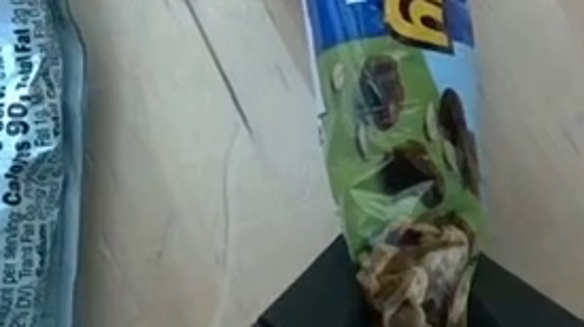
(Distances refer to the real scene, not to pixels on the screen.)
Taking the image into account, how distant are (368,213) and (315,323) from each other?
0.015 meters

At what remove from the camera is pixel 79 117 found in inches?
4.21

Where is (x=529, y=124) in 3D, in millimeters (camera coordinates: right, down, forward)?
(38, -6, 107)

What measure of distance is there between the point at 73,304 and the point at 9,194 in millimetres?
20

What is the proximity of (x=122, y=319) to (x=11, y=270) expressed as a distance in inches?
0.81

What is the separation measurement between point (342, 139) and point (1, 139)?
0.050 metres

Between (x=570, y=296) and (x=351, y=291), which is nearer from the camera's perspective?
(x=351, y=291)

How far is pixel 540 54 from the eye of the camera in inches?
4.25

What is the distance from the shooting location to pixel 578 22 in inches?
4.25

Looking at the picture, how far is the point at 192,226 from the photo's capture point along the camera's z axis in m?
0.111

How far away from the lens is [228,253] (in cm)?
11.0

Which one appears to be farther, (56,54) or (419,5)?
(56,54)

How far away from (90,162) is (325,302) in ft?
0.172

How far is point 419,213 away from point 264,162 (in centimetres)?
3.5

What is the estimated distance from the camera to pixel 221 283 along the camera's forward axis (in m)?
0.110

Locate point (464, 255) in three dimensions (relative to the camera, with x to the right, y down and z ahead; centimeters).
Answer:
(2.1, 1.1, 8.3)

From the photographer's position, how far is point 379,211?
0.266 ft

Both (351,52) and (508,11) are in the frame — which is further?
(508,11)

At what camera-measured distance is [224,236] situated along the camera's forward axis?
0.110m

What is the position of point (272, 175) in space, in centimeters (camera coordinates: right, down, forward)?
(-0.3, 0.2, 11.0)

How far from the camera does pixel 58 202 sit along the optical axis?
0.340 ft
